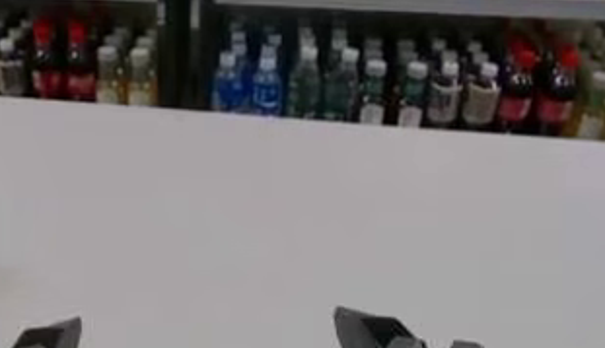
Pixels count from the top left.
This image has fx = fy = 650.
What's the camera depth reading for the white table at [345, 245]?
0.439 metres
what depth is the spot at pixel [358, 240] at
0.448 metres
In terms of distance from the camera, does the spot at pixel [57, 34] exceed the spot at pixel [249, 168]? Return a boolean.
true
